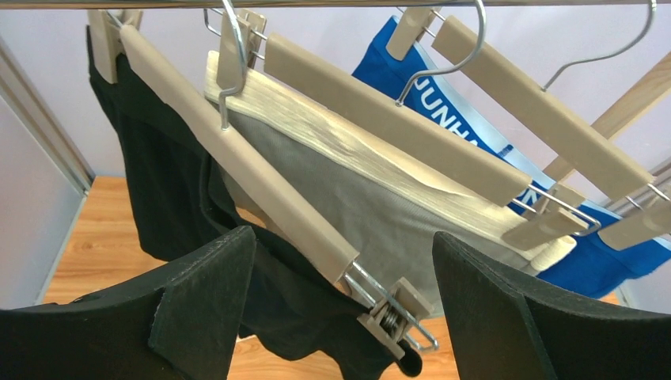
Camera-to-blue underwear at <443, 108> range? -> around 12.5 inches
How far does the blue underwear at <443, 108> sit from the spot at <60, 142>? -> around 24.9 inches
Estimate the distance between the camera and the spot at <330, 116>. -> around 9.2 inches
